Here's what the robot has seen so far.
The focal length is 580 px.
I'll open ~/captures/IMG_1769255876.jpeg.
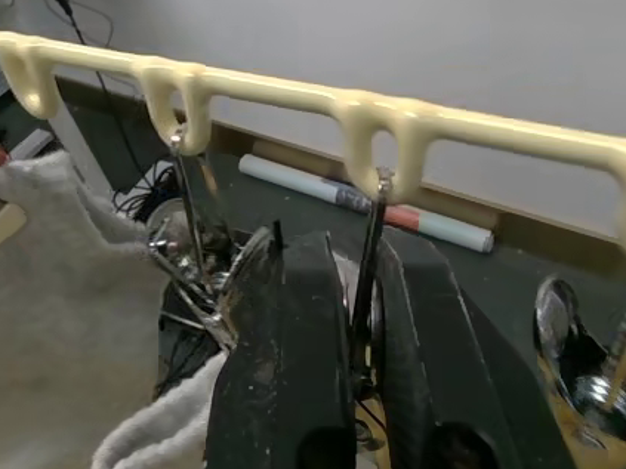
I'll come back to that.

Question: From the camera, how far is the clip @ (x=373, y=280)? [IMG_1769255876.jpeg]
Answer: ~3.7 inches.

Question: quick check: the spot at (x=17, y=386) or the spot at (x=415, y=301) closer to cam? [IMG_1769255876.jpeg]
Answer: The spot at (x=415, y=301).

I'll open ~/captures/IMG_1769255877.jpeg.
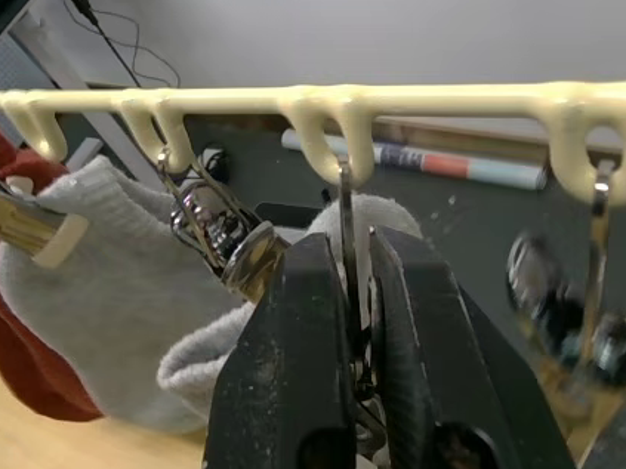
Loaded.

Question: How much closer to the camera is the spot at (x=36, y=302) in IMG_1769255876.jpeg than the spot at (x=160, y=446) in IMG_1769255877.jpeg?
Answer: 6.0 inches.

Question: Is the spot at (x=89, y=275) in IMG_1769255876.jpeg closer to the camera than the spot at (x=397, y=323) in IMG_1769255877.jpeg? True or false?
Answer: False.

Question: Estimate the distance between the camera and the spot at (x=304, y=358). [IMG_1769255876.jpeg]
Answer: ~2.7 inches.

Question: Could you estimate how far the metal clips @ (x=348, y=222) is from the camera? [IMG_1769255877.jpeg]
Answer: ~3.8 inches.

